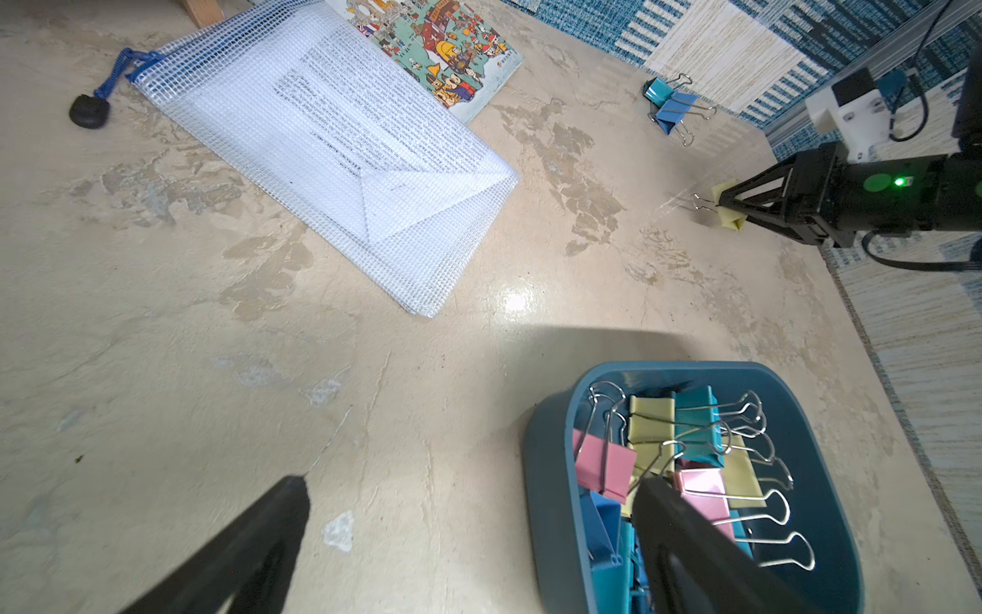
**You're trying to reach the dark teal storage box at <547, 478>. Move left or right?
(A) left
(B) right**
(B)

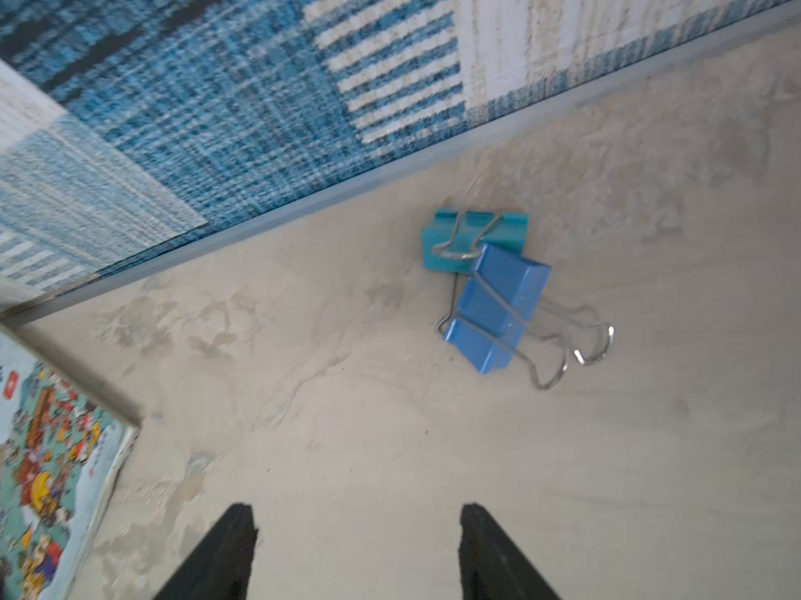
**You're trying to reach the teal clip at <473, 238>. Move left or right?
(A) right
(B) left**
(A)

